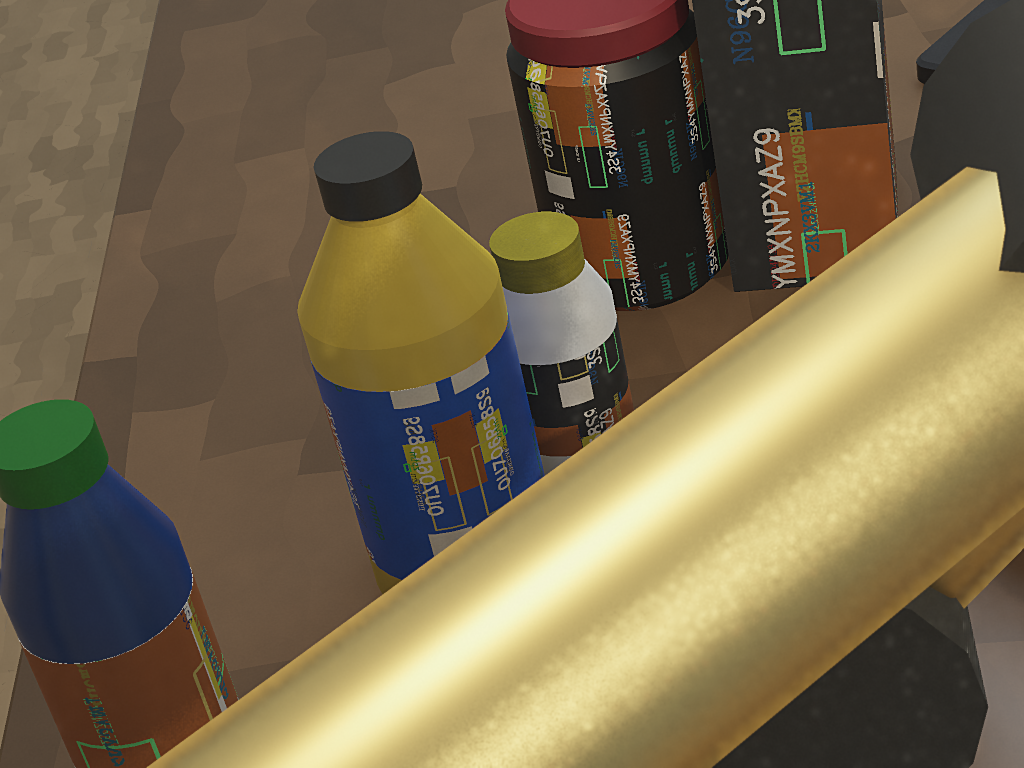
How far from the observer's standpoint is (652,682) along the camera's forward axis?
281 mm

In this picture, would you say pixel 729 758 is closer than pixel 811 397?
No

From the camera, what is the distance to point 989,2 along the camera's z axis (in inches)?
35.82

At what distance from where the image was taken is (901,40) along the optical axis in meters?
0.921

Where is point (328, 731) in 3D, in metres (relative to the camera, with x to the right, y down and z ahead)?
(-0.025, 0.047, 0.271)

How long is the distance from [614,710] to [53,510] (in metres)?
0.278

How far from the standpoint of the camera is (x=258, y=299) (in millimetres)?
840

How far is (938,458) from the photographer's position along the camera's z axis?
30.1cm

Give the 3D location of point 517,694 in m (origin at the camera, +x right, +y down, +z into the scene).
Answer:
(0.001, 0.042, 0.274)

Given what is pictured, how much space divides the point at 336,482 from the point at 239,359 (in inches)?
4.00

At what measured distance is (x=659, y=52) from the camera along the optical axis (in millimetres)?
722

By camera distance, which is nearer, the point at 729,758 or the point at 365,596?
the point at 729,758

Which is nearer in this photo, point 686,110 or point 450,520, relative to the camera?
point 450,520

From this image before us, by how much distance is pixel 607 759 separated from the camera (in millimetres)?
278

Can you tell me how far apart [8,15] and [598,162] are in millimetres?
2250

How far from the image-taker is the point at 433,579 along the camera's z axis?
0.290m

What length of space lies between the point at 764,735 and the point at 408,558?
0.280 metres
